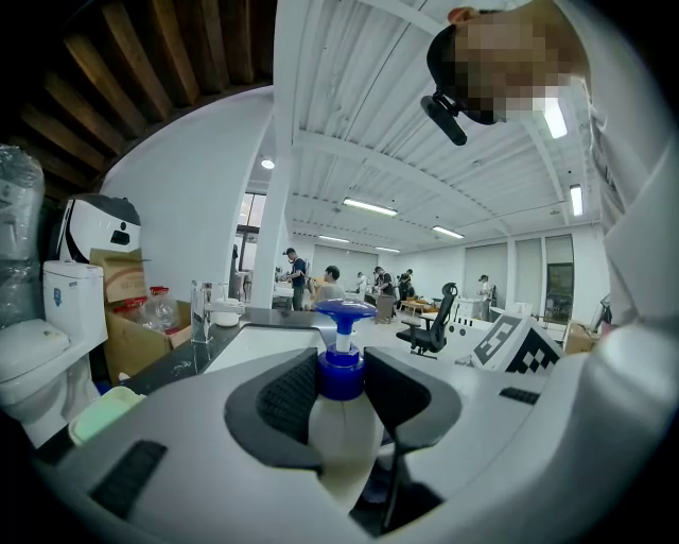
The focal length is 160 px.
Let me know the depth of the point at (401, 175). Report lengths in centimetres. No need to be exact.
210
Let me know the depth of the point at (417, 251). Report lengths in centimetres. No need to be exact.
484
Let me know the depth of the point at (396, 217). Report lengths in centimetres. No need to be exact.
412
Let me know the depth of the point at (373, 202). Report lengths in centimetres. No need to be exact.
353
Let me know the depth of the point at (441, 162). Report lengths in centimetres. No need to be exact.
187
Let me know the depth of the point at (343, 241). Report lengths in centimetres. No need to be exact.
473
